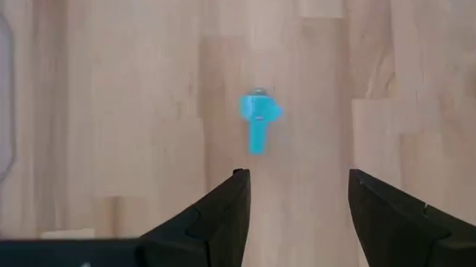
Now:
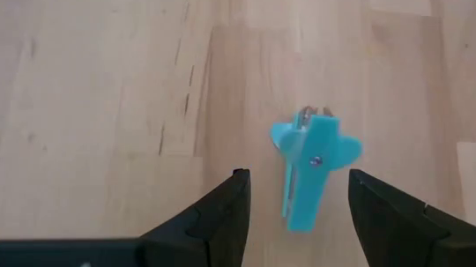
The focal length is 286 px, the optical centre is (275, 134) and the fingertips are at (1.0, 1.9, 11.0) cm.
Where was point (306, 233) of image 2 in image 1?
[260, 154]
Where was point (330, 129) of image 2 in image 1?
[264, 104]
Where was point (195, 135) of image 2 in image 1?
[196, 104]
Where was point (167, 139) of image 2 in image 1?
[182, 108]
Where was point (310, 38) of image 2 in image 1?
[261, 39]
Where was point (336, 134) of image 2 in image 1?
[267, 106]
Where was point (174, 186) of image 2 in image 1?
[188, 135]
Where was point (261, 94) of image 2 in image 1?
[233, 78]
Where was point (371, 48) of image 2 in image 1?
[300, 43]
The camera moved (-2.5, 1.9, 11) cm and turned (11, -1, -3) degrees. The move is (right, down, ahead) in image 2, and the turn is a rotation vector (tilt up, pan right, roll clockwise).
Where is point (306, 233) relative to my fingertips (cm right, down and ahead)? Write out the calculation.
Same point in image 1: (260, 154)
Lens distortion: small
Corrected for the turn = (260, 154) rotated by (-11, 1, 3) degrees = (262, 210)
Disparity in x = 262 - 306 = -44 px
Pixels from centre = 262 - 275 = -13 px
Depth = (focal length * move right - pixels from centre * move ahead) / disparity = (286 * (-2.5) - (-13) * 11) / (-44) = (-715 - (-143)) / (-44) = -572 / (-44) = 13.0 cm
Right of the camera = (x - centre x) * depth / focal length = (306 - 275) * 13.0 / 286 = 1.4 cm
Down from the camera = (y - centre y) * depth / focal length = (233 - 134) * 13.0 / 286 = 4.5 cm
Offset = (right, down, depth) - fingertips = (1.4, 4.5, 13.0) - (1.0, 1.9, 11.0) = (0.4, 2.6, 2.0) cm
Between the fingers? no
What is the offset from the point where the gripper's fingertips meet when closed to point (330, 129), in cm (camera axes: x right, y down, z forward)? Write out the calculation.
Same point in image 1: (264, 104)
Lens distortion: small
Corrected for the turn = (264, 104) rotated by (-11, 1, 3) degrees = (269, 159)
Disparity in x = 269 - 330 = -61 px
Pixels from centre = 269 - 275 = -6 px
Depth = (focal length * move right - pixels from centre * move ahead) / disparity = (286 * (-2.5) - (-6) * 11) / (-61) = (-715 - (-66)) / (-61) = -649 / (-61) = 10.6 cm
Right of the camera = (x - centre x) * depth / focal length = (330 - 275) * 10.6 / 286 = 2.0 cm
Down from the camera = (y - centre y) * depth / focal length = (129 - 134) * 10.6 / 286 = -0.2 cm
Offset = (right, down, depth) - fingertips = (2.0, -0.2, 10.6) - (1.0, 1.9, 11.0) = (1.0, -2.1, -0.4) cm
Between the fingers? no
